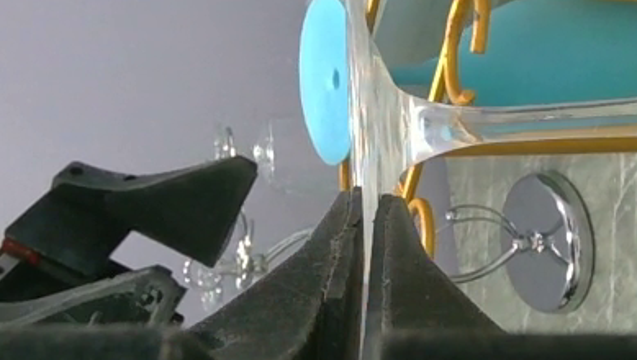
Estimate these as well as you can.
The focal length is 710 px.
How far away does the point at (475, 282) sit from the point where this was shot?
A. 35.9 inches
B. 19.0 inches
A. 35.9 inches
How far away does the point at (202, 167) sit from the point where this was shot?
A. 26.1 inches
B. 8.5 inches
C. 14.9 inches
C. 14.9 inches
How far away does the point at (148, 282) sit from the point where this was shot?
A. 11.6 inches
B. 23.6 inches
A. 11.6 inches
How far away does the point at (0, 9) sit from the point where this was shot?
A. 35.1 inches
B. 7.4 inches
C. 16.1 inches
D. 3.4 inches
A. 35.1 inches
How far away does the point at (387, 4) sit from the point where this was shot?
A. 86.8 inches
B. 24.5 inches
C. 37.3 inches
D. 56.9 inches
B. 24.5 inches
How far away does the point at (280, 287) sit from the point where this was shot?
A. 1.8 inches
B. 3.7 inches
B. 3.7 inches
